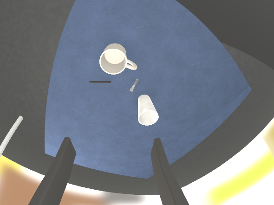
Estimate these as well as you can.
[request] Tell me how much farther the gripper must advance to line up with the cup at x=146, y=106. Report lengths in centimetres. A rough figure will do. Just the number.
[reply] 26
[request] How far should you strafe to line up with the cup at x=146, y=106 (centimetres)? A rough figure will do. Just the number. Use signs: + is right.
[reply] +8
